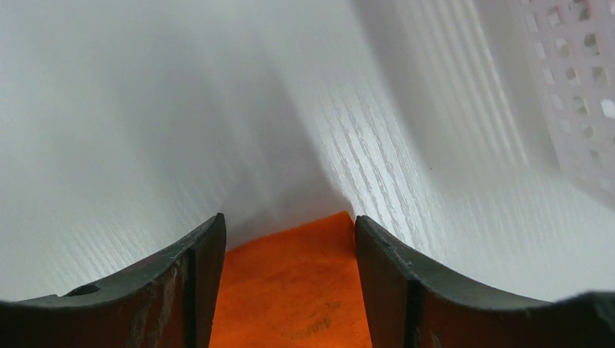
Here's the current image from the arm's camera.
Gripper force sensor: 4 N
- In this picture, how far from the camera is point <249, 335>, in inches? Just the number.
= 6.3
- Length of the straight line joining point <293, 266> and point <249, 335>, in inches? Just the number.
= 1.6
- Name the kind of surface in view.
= A plain, whitish-grey flat surface
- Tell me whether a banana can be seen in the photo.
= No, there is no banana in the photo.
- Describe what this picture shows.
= Two black gripper fingers are at a piece of orange fabric on a pale surface, with part of a light-coloured perforated object at the upper right.
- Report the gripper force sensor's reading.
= The gripper force sensor reads 4 N.
- From the viewpoint of this shot, is the point near <296, 301> under 3.9in away?
= No.
- How much is the distance from the point near <296, 301> to point <495, 23>, in inches? Just the number.
= 6.0
